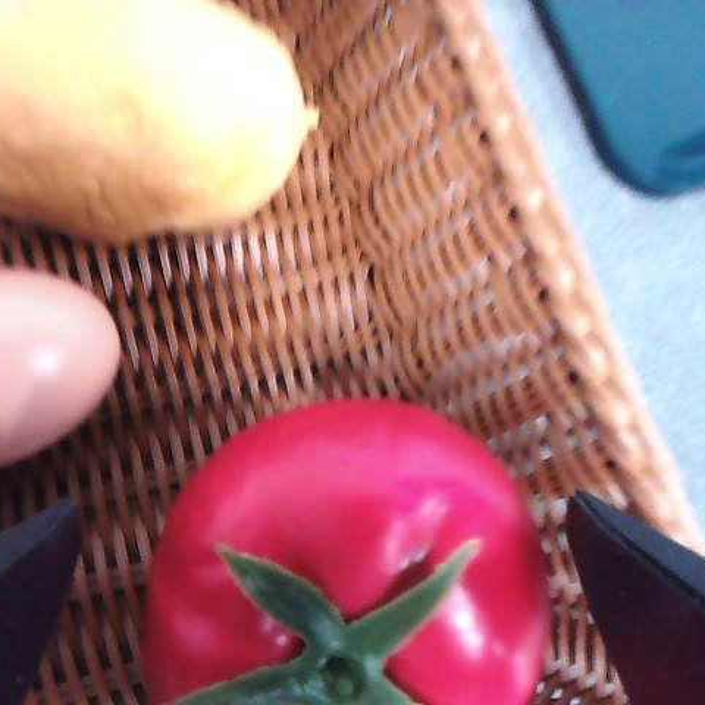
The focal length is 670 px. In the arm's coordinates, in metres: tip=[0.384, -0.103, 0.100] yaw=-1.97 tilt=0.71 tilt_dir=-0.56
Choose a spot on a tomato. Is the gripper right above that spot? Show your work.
Tomato: pixel (353, 551)
Spot straight below the gripper: (332, 513)
Gap right in the picture ≈ 0.002 m
Gap up in the picture ≈ -0.008 m
Picture right, in the arm's axes = (cos(yaw), sin(yaw)) = (cos(-1.97), sin(-1.97)) = (-0.389, -0.921)
Picture up, in the arm's axes = (-sin(yaw), cos(yaw)) = (0.921, -0.389)
Move = gap right × picture right + gap up × picture up = 0.002 × (-0.389, -0.921) + (-0.008) × (0.921, -0.389) = (-0.008, 0.001) m
Target = tip + move = (0.384, -0.103) + (-0.008, 0.001) = (0.376, -0.102) m
Distance to move = √((-0.008)² + 0.001²) = 0.008 m
Lined up (within 0.02 m)? 0.008 < 0.02, so yes
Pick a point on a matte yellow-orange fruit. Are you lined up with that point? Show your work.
Matte yellow-orange fruit: pixel (97, 110)
Spot straight below the gripper: (332, 513)
Gap right in the picture ≈ -0.049 m
Gap up in the picture ≈ 0.083 m
Picture right, in the arm's axes = (cos(yaw), sin(yaw)) = (cos(-1.97), sin(-1.97)) = (-0.389, -0.921)
Picture up, in the arm's axes = (-sin(yaw), cos(yaw)) = (0.921, -0.389)
Move = gap right × picture right + gap up × picture up = -0.049 × (-0.389, -0.921) + 0.083 × (0.921, -0.389) = (0.096, 0.013) m
Target = tip + move = (0.384, -0.103) + (0.096, 0.013) = (0.480, -0.090) m
Distance to move = √(0.096² + 0.013²) = 0.097 m
Lined up (within 0.02 m)? 0.097 ≥ 0.02, so no
